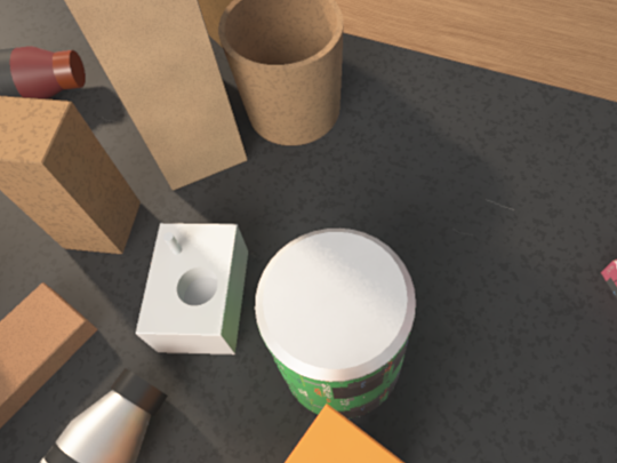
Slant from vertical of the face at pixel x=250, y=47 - 3 deg
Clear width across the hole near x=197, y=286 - 0.025m
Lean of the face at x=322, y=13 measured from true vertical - 3 deg
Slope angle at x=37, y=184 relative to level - 90 deg
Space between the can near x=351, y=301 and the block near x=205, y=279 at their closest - 0.031m
